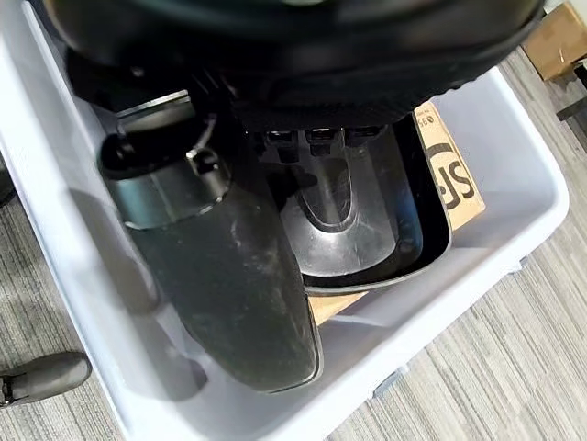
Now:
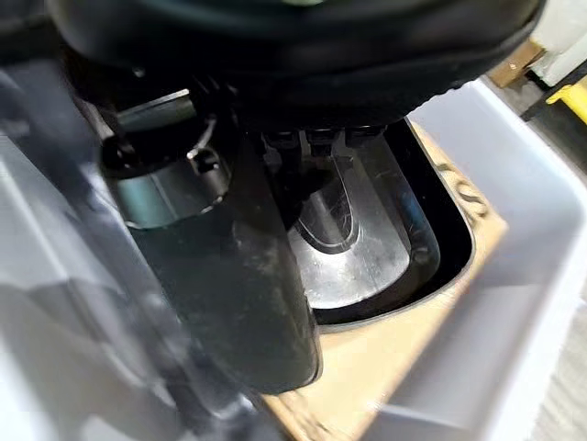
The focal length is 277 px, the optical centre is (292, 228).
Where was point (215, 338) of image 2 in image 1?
on the gripper
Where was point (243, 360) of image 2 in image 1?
on the gripper
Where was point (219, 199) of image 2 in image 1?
on the gripper
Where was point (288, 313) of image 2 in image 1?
on the gripper
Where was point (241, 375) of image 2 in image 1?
on the gripper
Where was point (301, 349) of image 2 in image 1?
on the gripper
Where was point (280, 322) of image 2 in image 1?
on the gripper
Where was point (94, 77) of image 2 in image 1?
on the gripper
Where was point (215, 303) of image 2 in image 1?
on the gripper
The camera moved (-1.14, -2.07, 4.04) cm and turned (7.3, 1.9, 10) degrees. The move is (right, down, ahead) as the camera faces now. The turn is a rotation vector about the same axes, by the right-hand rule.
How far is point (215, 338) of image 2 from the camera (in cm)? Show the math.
Match in image 1: it moves with the camera, so can't triangulate
Estimated depth ≈ 8.0 cm
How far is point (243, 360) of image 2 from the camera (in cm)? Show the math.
Match in image 1: it moves with the camera, so can't triangulate
Estimated depth ≈ 8.9 cm
